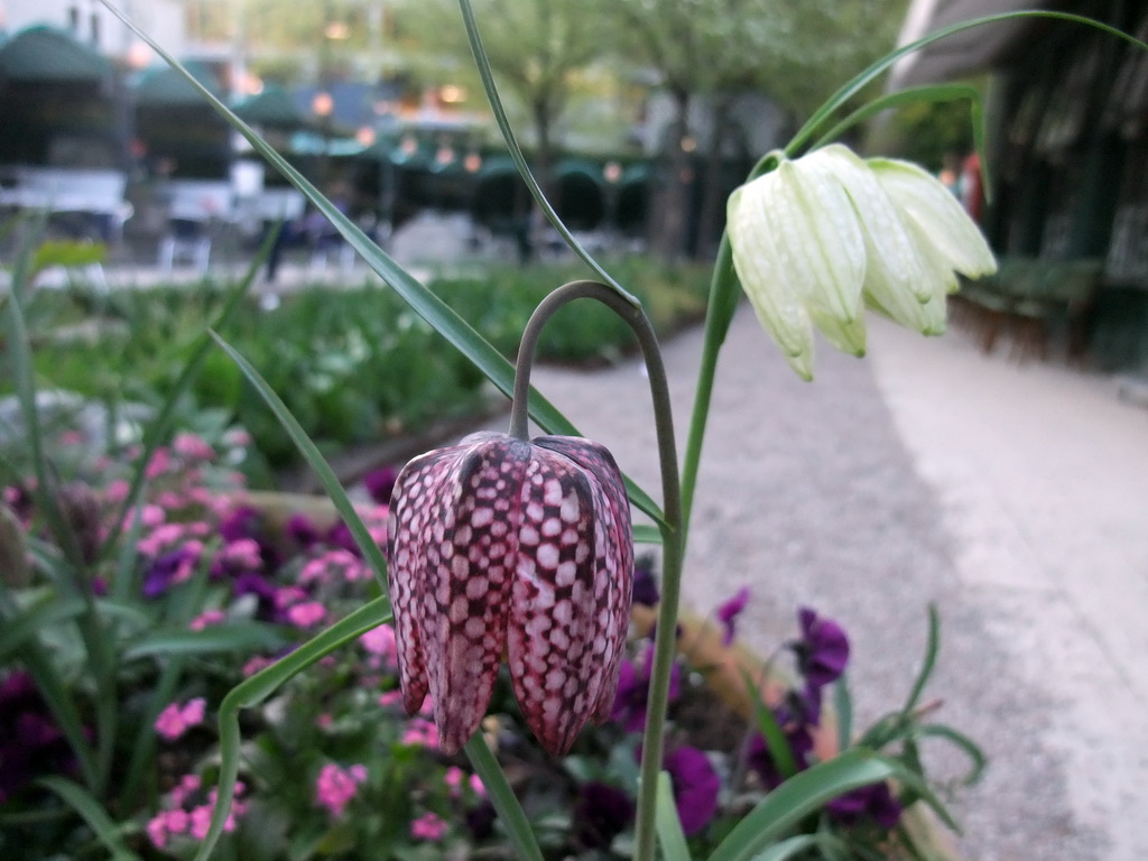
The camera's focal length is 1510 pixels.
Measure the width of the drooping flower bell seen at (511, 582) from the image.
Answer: 3.0 centimetres.
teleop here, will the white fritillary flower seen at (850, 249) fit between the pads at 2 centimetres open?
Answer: No.
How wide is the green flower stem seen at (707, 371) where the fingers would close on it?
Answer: 0.3 centimetres.
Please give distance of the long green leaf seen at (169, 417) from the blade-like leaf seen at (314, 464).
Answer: 9.1 centimetres.
